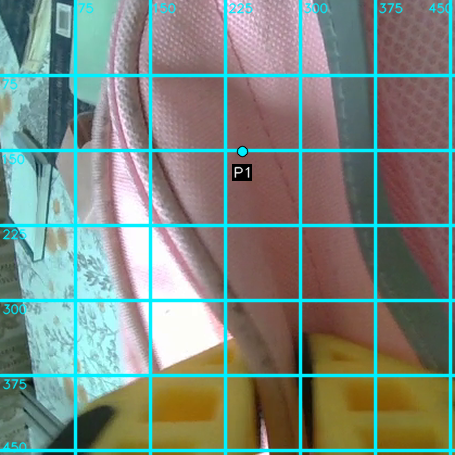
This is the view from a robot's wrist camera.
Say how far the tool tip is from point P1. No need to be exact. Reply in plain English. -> About 5 centimetres.
